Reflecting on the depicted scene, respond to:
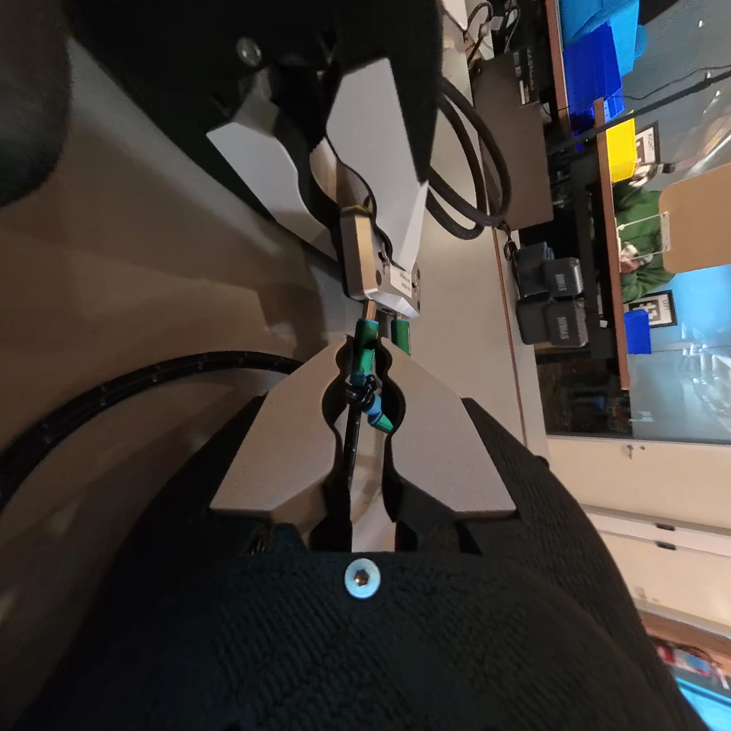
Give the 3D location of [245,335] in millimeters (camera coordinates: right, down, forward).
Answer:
(-51, -13, 129)

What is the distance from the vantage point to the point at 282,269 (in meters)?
0.147

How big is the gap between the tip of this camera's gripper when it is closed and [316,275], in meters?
0.044

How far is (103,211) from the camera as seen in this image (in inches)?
3.76

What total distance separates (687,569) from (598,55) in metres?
4.791

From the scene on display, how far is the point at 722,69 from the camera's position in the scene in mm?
2358

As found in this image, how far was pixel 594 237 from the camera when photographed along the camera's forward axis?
1391 millimetres

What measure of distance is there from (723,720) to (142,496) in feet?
19.399

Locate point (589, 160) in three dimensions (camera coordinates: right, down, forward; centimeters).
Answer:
(94.6, -86.5, 129.4)

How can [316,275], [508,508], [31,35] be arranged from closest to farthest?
[31,35] < [508,508] < [316,275]

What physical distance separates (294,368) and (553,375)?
13.820 ft

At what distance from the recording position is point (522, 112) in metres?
0.475

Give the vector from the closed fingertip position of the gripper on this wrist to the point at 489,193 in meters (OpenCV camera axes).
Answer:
(0.182, -0.237, 0.294)

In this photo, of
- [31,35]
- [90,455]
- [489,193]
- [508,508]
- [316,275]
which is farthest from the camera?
[489,193]

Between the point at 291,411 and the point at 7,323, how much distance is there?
0.075m

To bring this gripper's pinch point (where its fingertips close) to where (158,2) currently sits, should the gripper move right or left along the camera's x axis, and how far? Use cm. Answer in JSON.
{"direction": "left", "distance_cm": 4.9}

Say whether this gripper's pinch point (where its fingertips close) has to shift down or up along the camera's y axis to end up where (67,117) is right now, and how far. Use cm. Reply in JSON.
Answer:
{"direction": "up", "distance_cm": 2.0}

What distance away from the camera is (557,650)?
0.139ft

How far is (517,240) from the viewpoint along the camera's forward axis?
55.7cm

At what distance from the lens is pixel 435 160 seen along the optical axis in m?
0.299

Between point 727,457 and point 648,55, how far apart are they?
3.656 m

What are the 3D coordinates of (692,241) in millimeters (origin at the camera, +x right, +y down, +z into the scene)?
(1250, -475, 1171)

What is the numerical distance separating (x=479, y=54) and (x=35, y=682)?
714 mm

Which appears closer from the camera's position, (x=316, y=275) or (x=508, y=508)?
(x=508, y=508)

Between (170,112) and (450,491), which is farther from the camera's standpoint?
(170,112)

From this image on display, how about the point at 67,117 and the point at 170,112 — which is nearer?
the point at 67,117

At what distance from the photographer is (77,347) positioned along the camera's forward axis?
88 millimetres
